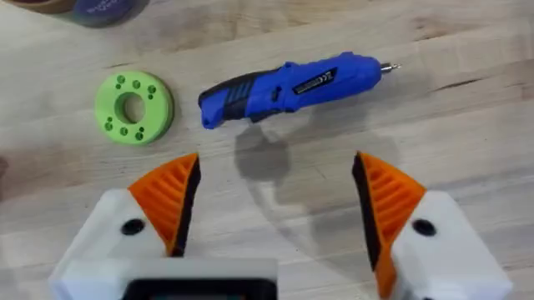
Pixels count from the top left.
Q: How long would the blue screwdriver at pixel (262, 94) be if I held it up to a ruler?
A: 20 centimetres.
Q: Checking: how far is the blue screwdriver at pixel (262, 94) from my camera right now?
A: 31 centimetres.
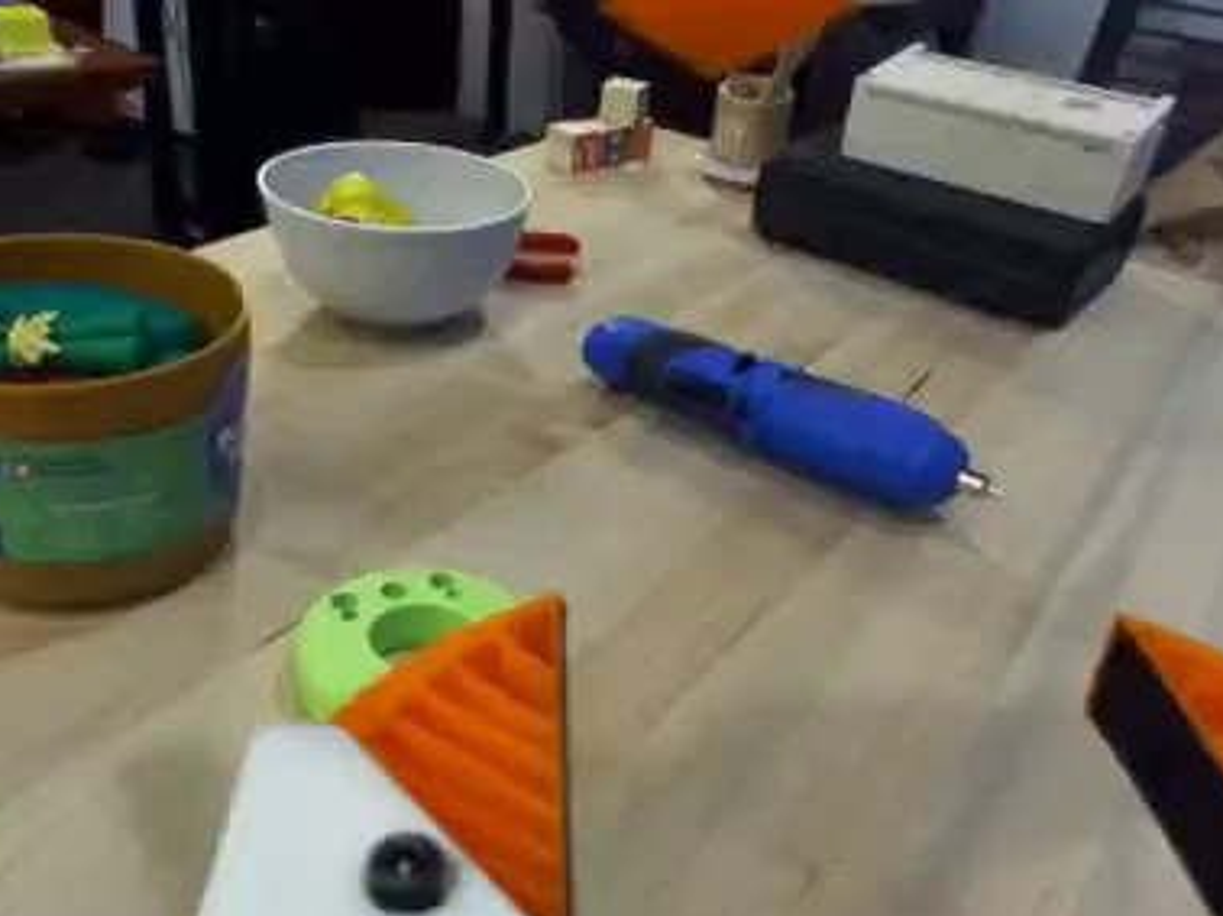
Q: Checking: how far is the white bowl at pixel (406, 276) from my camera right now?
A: 62 centimetres.
